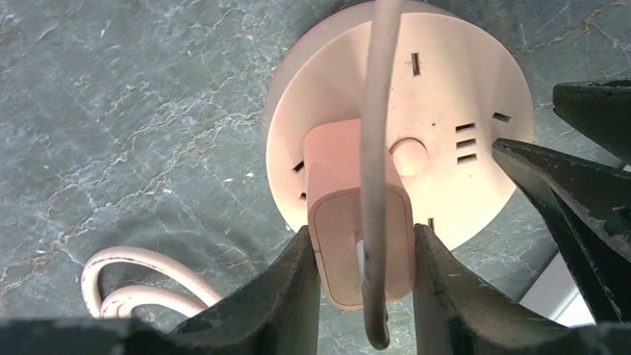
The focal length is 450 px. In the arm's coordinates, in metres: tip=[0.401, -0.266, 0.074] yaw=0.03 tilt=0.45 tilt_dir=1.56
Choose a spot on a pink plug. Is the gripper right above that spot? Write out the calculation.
Pink plug: pixel (337, 185)
Where the gripper would land: (368, 232)
Offset right in the picture ≈ -0.008 m
Offset up in the picture ≈ 0.028 m
Picture right, in the arm's axes = (cos(yaw), sin(yaw)) = (cos(0.03), sin(0.03)) = (1.000, 0.030)
Picture up, in the arm's axes = (-sin(yaw), cos(yaw)) = (-0.030, 1.000)
Move = offset right × picture right + offset up × picture up = -0.008 × (1.000, 0.030) + 0.028 × (-0.030, 1.000) = (-0.009, 0.028) m
New position = tip + move = (0.401, -0.266) + (-0.009, 0.028) = (0.392, -0.238) m
Distance to move = √((-0.009)² + 0.028²) = 0.029 m
Lined up (within 0.02 m)? 0.029 ≥ 0.02, so no
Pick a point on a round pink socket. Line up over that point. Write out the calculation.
Round pink socket: pixel (447, 60)
Where the gripper would land: (368, 232)
Offset right in the picture ≈ 0.027 m
Offset up in the picture ≈ 0.052 m
Picture right, in the arm's axes = (cos(yaw), sin(yaw)) = (cos(0.03), sin(0.03)) = (1.000, 0.030)
Picture up, in the arm's axes = (-sin(yaw), cos(yaw)) = (-0.030, 1.000)
Move = offset right × picture right + offset up × picture up = 0.027 × (1.000, 0.030) + 0.052 × (-0.030, 1.000) = (0.025, 0.053) m
New position = tip + move = (0.401, -0.266) + (0.025, 0.053) = (0.426, -0.213) m
Distance to move = √(0.025² + 0.053²) = 0.059 m
Lined up already (within 0.02 m)? 0.059 ≥ 0.02, so no
